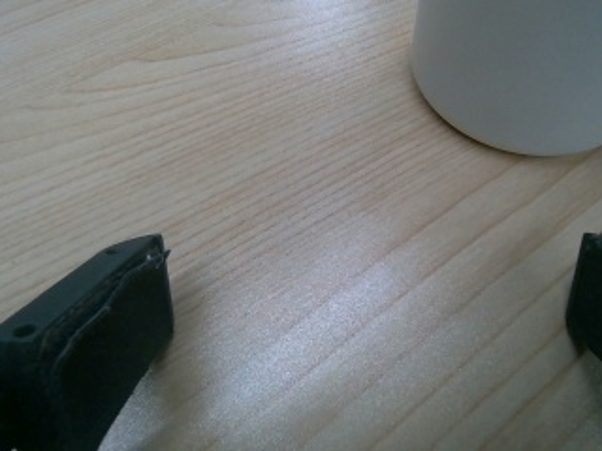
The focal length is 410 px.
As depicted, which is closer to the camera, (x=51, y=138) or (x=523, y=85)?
(x=523, y=85)

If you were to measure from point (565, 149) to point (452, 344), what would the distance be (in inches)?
2.68

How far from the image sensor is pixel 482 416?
3.67 inches

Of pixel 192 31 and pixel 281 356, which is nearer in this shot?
pixel 281 356

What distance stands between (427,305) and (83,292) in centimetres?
7.8

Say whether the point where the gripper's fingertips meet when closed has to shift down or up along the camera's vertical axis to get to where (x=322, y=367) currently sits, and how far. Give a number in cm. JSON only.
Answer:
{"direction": "down", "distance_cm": 2.7}

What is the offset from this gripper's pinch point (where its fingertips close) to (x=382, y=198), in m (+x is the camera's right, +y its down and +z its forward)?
(0.007, -0.015, 0.005)

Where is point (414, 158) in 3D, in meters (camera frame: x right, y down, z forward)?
(0.035, -0.020, 0.123)

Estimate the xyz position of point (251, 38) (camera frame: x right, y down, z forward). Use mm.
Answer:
(-17, -66, 145)

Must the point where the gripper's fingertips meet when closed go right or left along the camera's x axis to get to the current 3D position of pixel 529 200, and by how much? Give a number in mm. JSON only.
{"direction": "right", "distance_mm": 51}

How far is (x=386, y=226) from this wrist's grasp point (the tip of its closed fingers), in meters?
0.01

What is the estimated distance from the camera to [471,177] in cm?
12.0

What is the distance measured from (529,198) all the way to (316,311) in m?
0.07

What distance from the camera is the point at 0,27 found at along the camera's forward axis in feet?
0.49

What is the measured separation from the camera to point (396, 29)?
0.15m

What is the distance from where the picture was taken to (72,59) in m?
0.14

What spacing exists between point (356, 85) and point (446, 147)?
0.120 feet

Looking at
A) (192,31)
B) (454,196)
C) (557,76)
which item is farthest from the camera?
(192,31)

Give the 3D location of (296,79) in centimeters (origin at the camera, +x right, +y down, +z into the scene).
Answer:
(-0.1, -4.9, 13.7)

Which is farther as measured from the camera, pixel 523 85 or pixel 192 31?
pixel 192 31

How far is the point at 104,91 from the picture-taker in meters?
0.14

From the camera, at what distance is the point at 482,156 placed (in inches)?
4.84

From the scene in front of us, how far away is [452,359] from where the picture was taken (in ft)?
0.32

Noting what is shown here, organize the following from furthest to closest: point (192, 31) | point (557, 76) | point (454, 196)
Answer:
1. point (192, 31)
2. point (454, 196)
3. point (557, 76)

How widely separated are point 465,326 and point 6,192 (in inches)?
5.23

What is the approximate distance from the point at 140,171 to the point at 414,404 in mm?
99

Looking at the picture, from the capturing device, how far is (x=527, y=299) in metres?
0.10
